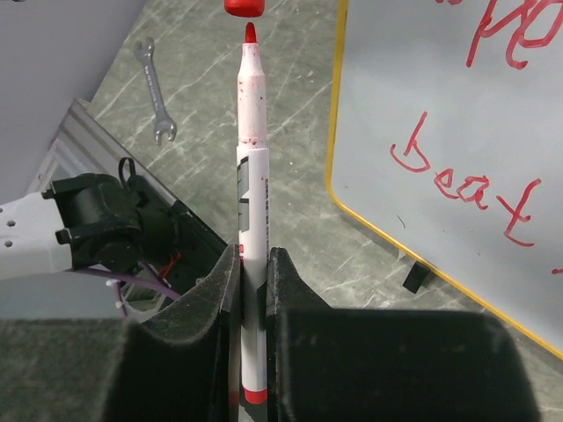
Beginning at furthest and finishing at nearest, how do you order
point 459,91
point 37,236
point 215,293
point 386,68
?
1. point 37,236
2. point 386,68
3. point 459,91
4. point 215,293

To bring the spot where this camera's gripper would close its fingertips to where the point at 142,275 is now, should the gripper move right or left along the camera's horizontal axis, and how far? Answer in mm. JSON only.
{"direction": "left", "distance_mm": 157}

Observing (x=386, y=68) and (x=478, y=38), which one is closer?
(x=478, y=38)

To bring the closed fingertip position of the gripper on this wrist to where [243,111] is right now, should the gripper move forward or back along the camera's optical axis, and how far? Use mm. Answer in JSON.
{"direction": "back", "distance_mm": 38}

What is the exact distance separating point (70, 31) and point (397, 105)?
506mm

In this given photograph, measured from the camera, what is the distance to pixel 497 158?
218 mm

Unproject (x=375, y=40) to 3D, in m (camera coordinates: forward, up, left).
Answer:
(0.229, 0.102, -0.056)

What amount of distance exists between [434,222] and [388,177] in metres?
0.05

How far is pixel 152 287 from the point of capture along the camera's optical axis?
0.42m

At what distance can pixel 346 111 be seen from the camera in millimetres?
282

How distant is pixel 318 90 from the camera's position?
41.4 centimetres

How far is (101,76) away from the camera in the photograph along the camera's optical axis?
0.60m

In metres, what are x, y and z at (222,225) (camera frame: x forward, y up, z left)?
(0.447, -0.017, 0.070)

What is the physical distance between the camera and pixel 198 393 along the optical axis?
0.06 m

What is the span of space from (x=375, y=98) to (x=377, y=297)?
0.19m

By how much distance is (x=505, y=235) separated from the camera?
24.7 centimetres

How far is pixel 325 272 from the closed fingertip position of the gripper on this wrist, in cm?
24.6

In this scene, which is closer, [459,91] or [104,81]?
[459,91]

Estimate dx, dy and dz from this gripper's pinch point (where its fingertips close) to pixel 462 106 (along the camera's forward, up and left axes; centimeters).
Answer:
(6.5, 7.7, -10.9)

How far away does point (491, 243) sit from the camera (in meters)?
0.26

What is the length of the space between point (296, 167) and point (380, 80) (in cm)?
18.1

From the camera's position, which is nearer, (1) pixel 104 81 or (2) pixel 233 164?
(2) pixel 233 164

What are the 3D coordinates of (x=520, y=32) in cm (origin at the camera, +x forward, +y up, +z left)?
(17.2, 8.0, -10.8)

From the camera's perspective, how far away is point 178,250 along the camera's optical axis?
1.497ft

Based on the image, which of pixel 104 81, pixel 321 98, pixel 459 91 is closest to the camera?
pixel 459 91

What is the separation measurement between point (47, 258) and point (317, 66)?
32.6 cm

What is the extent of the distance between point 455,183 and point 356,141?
0.08m
